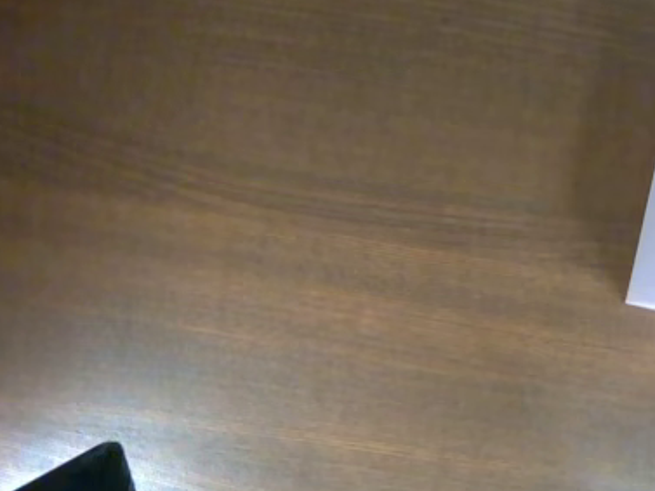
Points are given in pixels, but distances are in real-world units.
Point <473, 299> and point <405, 203> are ninety-four millimetres apart.
Point <574, 349> and point <445, 228> are one hundred forty millimetres apart.
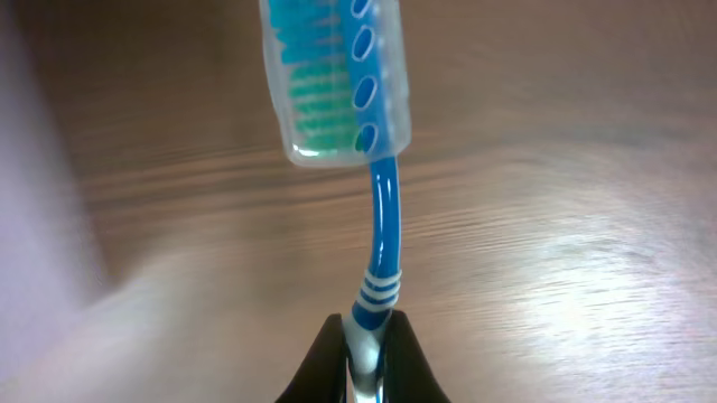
Point <623, 373> and point <621, 300> are forty-eight millimetres apart.
Point <185, 328> and point <454, 195> are one hundred eighty-five millimetres apart.
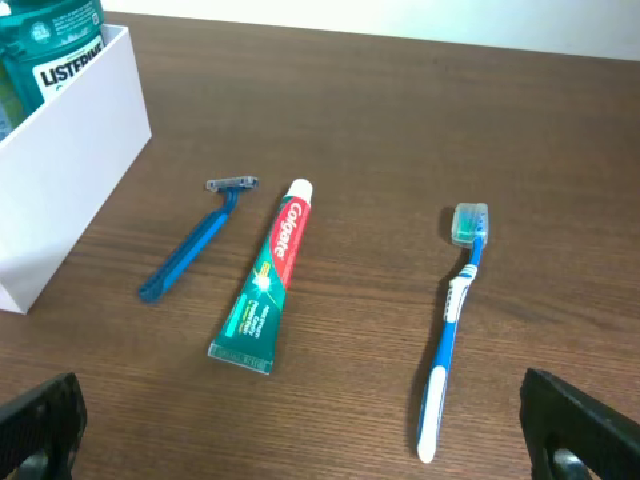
Point <458, 260> and point <230, 235> are one hundred fifty-nine millimetres apart.
Point <568, 266> and point <395, 286> are one hundred twenty-seven millimetres apart.
